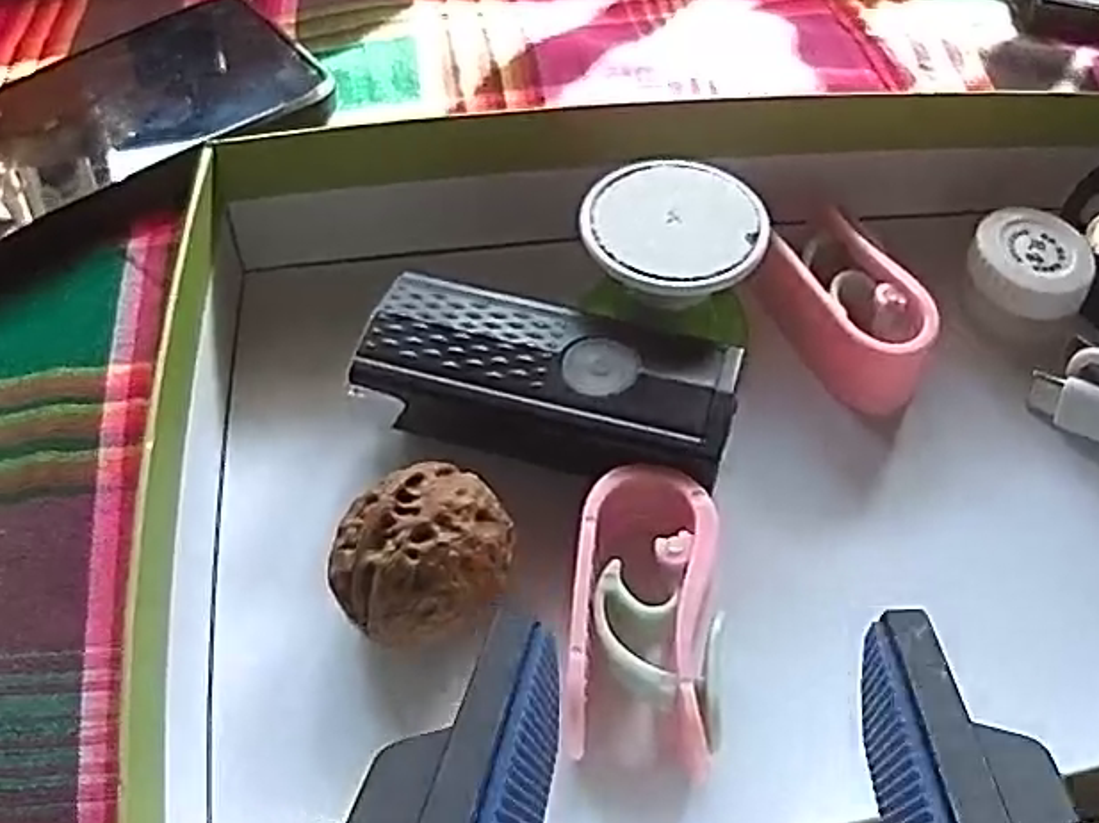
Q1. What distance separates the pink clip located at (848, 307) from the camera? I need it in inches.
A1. 8.6in

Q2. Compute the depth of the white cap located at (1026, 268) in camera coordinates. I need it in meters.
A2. 0.216m

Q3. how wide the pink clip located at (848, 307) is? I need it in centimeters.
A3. 2.7cm

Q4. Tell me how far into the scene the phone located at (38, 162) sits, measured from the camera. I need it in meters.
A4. 0.230m

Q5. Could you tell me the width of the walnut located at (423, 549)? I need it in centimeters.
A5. 2.9cm

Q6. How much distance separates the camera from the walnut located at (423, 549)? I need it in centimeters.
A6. 15.5cm

